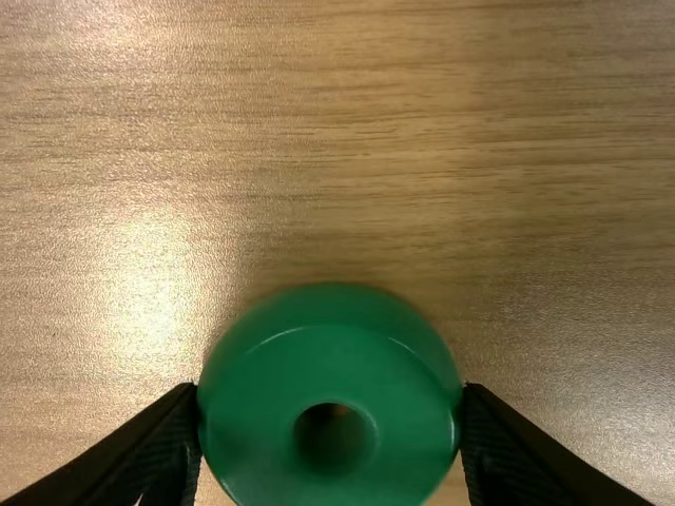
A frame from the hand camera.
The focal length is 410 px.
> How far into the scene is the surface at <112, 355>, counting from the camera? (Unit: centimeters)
9.9 centimeters
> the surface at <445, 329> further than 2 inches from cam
Yes
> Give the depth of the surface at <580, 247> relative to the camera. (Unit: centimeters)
9.3 centimeters
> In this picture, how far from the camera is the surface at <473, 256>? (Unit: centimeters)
9.4 centimeters
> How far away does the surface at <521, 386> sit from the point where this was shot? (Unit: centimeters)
10.2 centimeters
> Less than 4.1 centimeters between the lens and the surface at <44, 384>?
No
